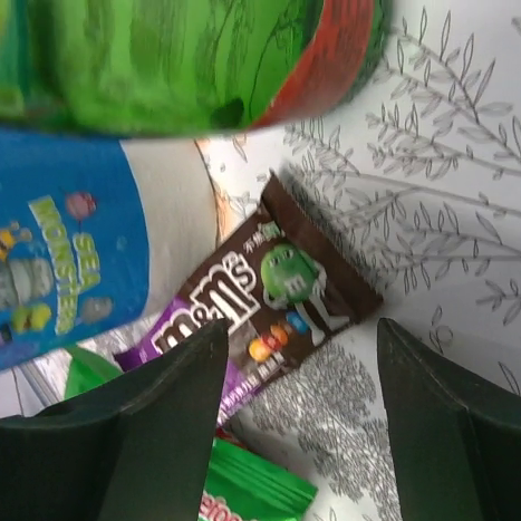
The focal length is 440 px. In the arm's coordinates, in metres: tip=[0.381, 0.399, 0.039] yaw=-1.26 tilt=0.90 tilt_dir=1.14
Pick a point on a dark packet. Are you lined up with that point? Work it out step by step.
Dark packet: at (277, 278)
Going straight down, the gripper lands at: (322, 319)
Error right in the image ≈ -0.018 m
Error up in the image ≈ 0.012 m
Image right, in the arm's axes = (cos(yaw), sin(yaw)) = (cos(-1.26), sin(-1.26)) = (0.306, -0.952)
Image up, in the arm's axes = (-sin(yaw), cos(yaw)) = (0.952, 0.306)
Move = error right × image right + error up × image up = -0.018 × (0.306, -0.952) + 0.012 × (0.952, 0.306) = (0.006, 0.021) m
New position = tip + move = (0.381, 0.399) + (0.006, 0.021) = (0.387, 0.420) m
Distance to move = √(0.006² + 0.021²) = 0.022 m
Lined up (within 0.02 m)? 0.022 ≥ 0.02, so no
